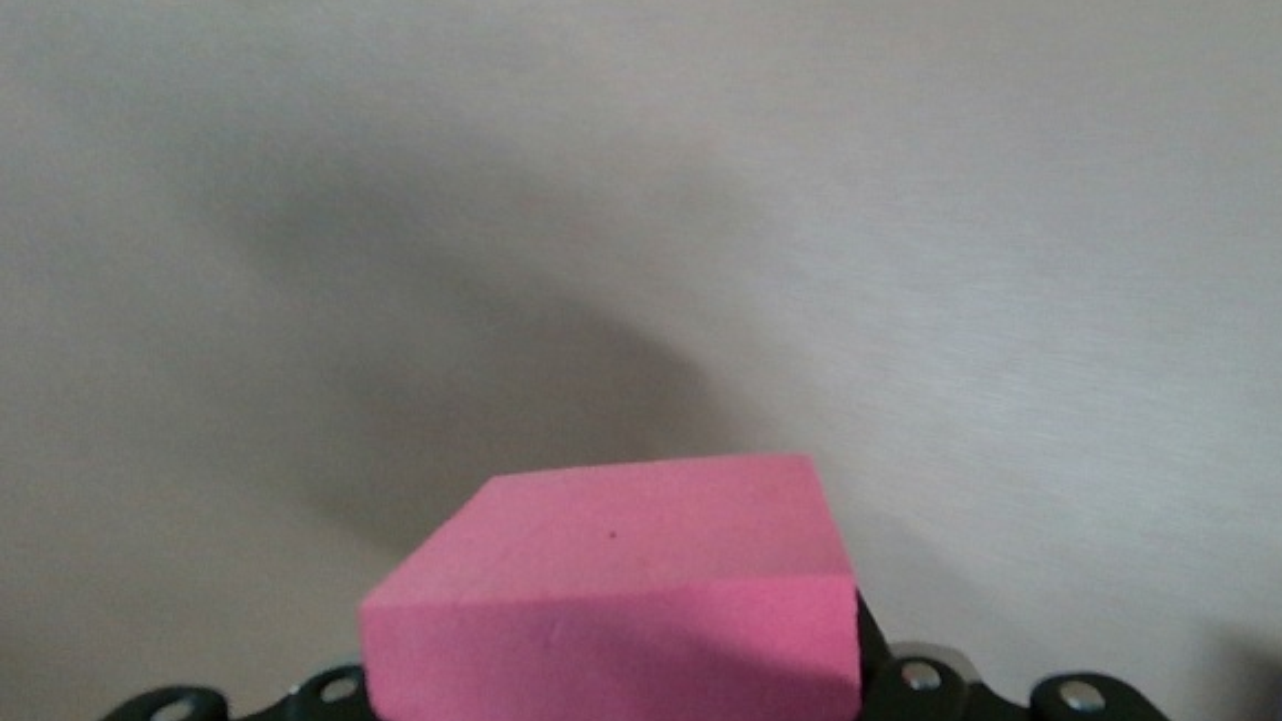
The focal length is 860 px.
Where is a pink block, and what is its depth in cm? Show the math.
Location: (626, 631)
Endpoints: (363, 629), (856, 629)
Span in the image = 856 − 363 = 493 px
Actual span ≈ 6.0 cm
Distance from the camera = focal length × actual span ÷ span in the image = 860 × 6.0 ÷ 493 = 10.5 cm
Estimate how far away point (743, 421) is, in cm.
22.1
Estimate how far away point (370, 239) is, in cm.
22.0
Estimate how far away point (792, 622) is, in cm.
10.2
